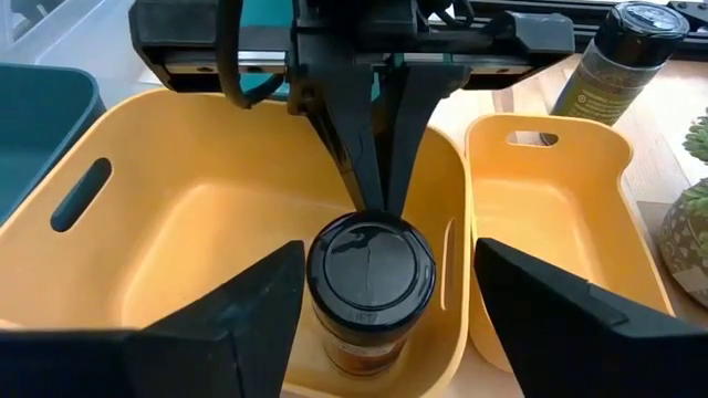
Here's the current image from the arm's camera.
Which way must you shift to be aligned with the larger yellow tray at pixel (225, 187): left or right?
left
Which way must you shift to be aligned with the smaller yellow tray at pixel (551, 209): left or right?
right
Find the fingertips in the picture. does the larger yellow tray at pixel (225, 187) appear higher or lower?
higher
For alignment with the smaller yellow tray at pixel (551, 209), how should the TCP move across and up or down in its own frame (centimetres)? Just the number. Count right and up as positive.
[13.4, -4.4]
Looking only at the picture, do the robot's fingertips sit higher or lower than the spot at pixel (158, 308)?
higher
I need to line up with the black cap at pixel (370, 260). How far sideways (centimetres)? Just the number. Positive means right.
-0.5
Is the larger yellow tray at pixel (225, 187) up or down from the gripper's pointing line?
down
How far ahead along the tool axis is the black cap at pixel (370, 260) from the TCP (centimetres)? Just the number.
1.6
